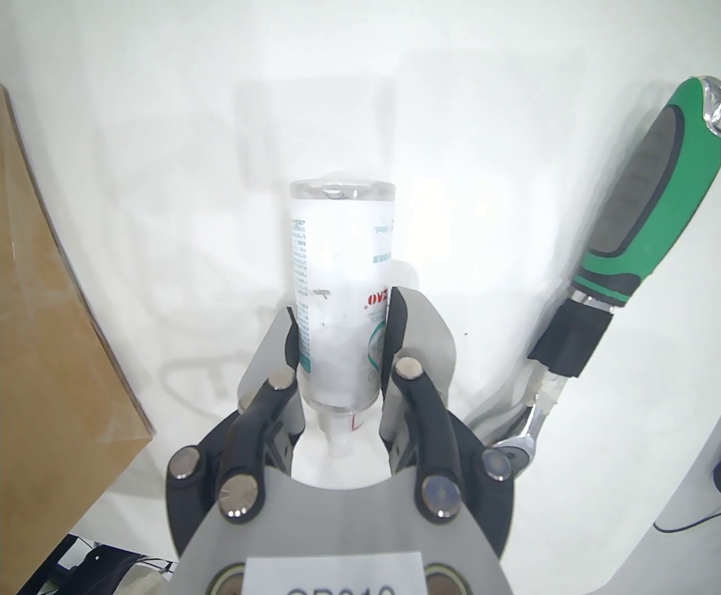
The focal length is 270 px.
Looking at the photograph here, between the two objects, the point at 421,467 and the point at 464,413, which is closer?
the point at 421,467

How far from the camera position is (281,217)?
0.420 feet

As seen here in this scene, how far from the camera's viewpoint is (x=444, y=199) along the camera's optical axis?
0.380 feet

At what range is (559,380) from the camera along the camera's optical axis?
0.12 metres

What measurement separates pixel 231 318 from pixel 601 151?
0.624ft

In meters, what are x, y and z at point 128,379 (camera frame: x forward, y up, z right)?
(0.181, -0.056, -0.149)

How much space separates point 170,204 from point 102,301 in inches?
3.24

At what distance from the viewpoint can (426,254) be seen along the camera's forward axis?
0.413ft

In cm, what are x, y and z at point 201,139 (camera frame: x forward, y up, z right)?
(11.9, 7.1, -6.7)

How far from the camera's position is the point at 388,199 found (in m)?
0.09

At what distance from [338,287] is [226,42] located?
112 millimetres

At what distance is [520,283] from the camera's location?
12.4 centimetres

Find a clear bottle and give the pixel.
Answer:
(338, 270)

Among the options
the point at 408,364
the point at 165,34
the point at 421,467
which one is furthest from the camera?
the point at 165,34

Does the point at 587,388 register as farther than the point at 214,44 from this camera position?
Yes

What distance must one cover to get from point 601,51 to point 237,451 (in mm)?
180

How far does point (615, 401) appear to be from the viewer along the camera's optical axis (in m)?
0.14

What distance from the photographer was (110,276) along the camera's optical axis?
6.01 inches
